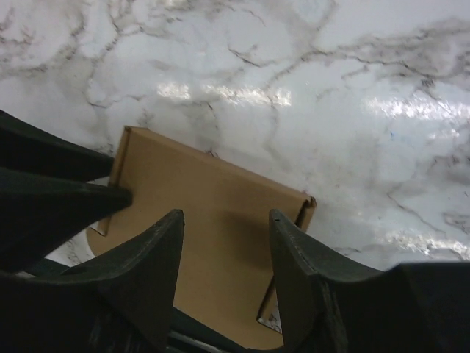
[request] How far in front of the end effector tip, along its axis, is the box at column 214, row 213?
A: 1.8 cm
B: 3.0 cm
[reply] A
